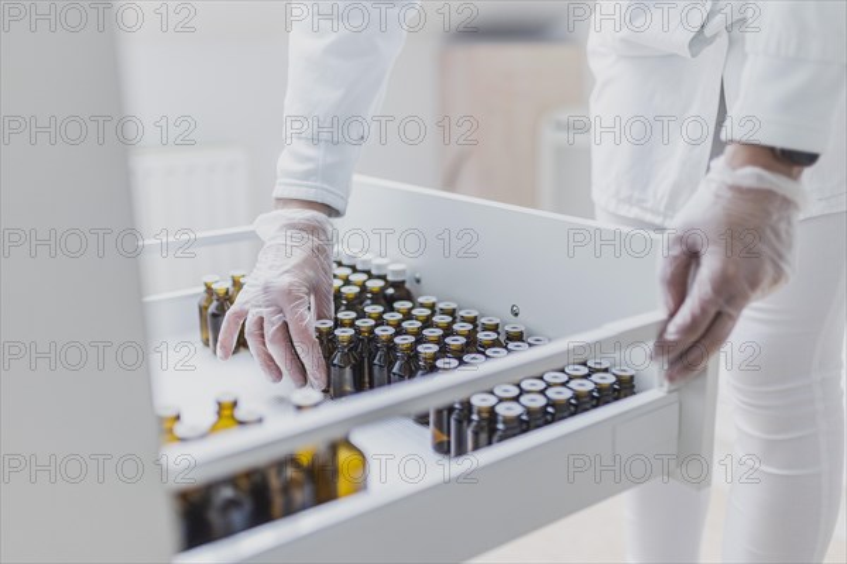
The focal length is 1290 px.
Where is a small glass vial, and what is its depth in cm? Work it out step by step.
Location: (442, 413)
Edge pixels: (438, 453), (446, 358)
Span in pixels = √((446 − 438)² + (453 − 358)²) = 95 px
True span ≈ 8.4 cm
Depth = focal length × true span / span in pixels = 1290 × 8.4 / 95 = 114.1 cm
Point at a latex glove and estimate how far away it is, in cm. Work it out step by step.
Location: (723, 258)
Edge pixels: (669, 382), (768, 171)
Span in pixels = √((768 − 669)² + (382 − 171)²) = 233 px
True span ≈ 20.0 cm
Depth = focal length × true span / span in pixels = 1290 × 20.0 / 233 = 110.7 cm
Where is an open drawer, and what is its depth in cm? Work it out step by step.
Location: (400, 454)
Edge pixels: (171, 471), (654, 336)
Span in pixels = √((654 − 171)² + (471 − 336)²) = 502 px
True span ≈ 42.3 cm
Depth = focal length × true span / span in pixels = 1290 × 42.3 / 502 = 108.7 cm
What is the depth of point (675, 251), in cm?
111.7
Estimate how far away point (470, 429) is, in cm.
108.1
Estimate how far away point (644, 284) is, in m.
1.155
